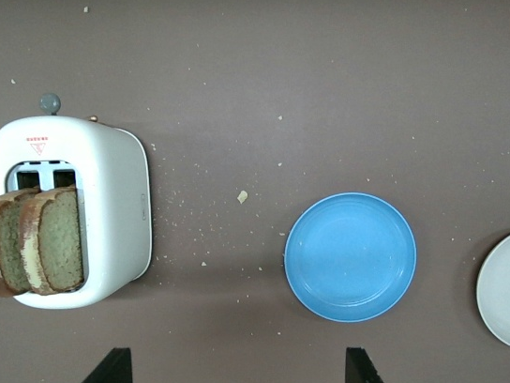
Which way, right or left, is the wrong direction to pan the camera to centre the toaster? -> right
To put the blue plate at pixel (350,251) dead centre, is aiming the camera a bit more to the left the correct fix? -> no
